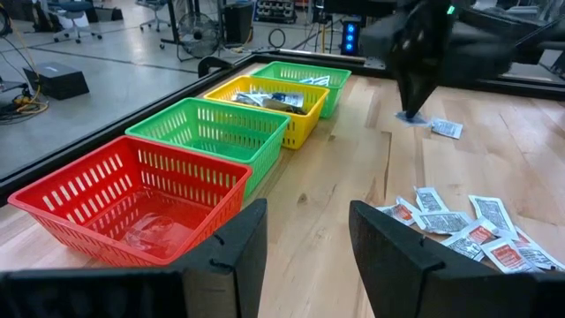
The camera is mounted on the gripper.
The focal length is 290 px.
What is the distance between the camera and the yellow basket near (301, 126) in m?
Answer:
0.383
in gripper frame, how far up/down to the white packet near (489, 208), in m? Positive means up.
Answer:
-0.102
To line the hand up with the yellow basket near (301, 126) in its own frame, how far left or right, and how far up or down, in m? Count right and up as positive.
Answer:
(0.011, -0.031)
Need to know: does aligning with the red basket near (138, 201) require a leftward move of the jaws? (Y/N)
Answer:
Y
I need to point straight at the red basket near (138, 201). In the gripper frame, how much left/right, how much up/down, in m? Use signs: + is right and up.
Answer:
(-0.171, -0.091)
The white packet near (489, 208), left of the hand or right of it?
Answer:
right
